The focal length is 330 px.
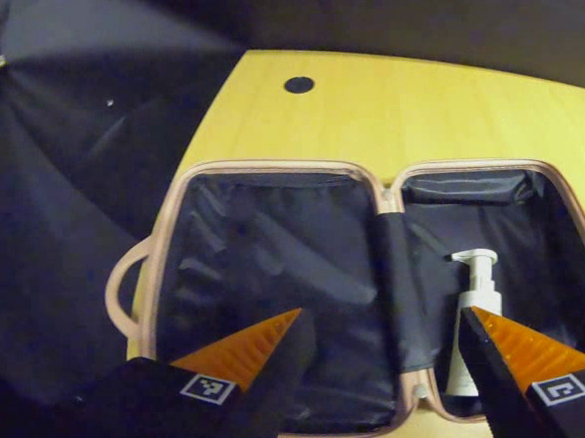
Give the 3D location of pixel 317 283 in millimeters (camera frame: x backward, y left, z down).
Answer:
(-328, -22, 75)

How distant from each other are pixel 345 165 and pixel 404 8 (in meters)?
0.363

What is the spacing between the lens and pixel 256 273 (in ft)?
1.137

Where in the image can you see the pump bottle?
[480, 303]

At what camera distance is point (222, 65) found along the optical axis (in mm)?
624

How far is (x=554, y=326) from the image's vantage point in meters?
0.258

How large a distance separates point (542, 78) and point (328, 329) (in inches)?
27.67

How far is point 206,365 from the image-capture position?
103mm

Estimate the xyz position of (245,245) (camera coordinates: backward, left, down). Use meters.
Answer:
(-0.366, 0.054, 0.034)

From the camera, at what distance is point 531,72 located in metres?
0.474

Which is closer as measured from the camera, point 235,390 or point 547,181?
point 235,390

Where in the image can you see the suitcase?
(270, 275)

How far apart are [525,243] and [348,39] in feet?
1.676

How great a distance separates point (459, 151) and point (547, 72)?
376mm

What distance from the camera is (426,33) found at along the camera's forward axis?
0.461 meters

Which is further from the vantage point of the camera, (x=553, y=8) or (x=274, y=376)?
(x=553, y=8)

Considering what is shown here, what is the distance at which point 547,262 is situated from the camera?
11.79 inches

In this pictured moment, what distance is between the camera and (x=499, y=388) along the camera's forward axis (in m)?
0.078

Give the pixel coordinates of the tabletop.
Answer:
[430,106]

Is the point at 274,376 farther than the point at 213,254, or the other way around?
the point at 213,254
